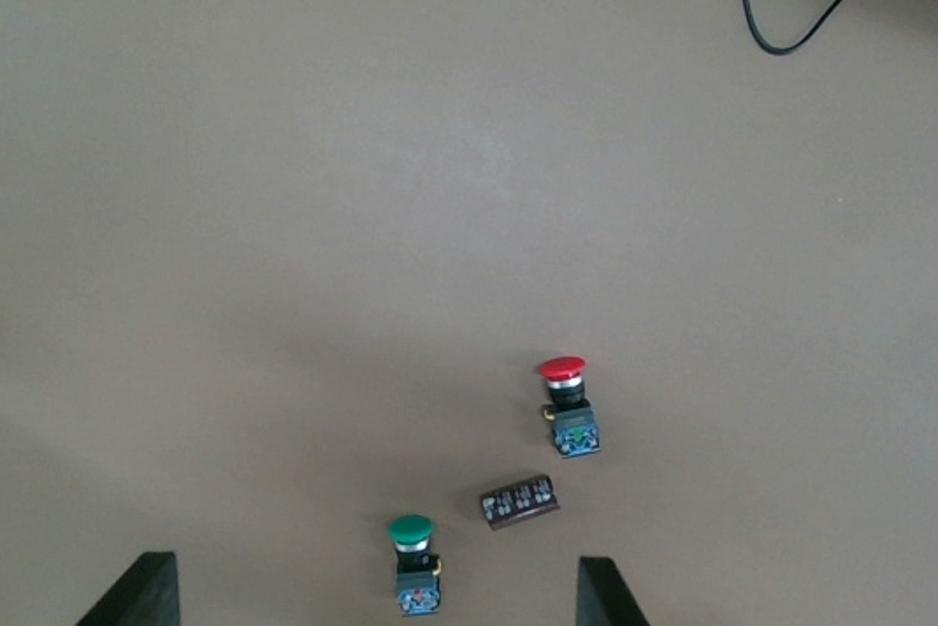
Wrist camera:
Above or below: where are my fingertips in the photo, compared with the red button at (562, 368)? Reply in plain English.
In the photo, the fingertips are below the red button at (562, 368).
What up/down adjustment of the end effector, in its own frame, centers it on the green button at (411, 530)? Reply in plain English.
For the arm to point straight at the green button at (411, 530), its up/down shift in the gripper's own frame is 160 mm down.
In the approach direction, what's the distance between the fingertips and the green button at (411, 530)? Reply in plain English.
The green button at (411, 530) lies ahead of the gripper tips, along the gripper axis, by 397 mm.
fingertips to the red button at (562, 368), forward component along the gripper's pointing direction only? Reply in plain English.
Measured along the approach axis, the fingertips are short of the red button at (562, 368) by 390 mm.
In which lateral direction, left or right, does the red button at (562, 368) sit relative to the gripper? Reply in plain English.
With respect to the fingers, the red button at (562, 368) is located on the right.
